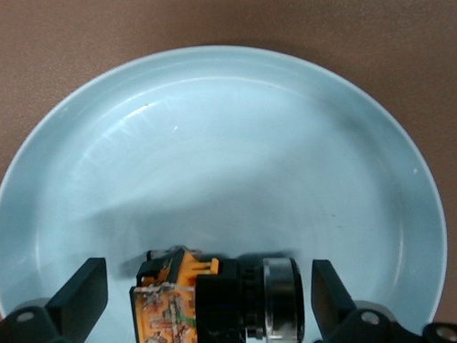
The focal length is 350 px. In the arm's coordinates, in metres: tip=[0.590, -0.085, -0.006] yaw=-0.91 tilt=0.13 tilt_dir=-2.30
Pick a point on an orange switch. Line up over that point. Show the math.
Orange switch: at (214, 310)
Going straight down, the gripper lands at: (209, 278)
Offset right in the image ≈ 0.004 m
Offset up in the image ≈ 0.006 m (as if seen from straight overhead; perspective puts the point's pixel below the landing spot)
Image right, in the arm's axes = (cos(yaw), sin(yaw)) = (cos(-0.91), sin(-0.91)) = (0.614, -0.790)
Image up, in the arm's axes = (-sin(yaw), cos(yaw)) = (0.790, 0.614)
Move = offset right × image right + offset up × image up = 0.004 × (0.614, -0.790) + 0.006 × (0.790, 0.614) = (0.007, 0.001) m
Goal = tip + move = (0.590, -0.085) + (0.007, 0.001) = (0.597, -0.084) m
Length of the move = √(0.007² + 0.001²) = 0.007 m
Lined up already (within 0.02 m)? 0.007 < 0.02, so yes
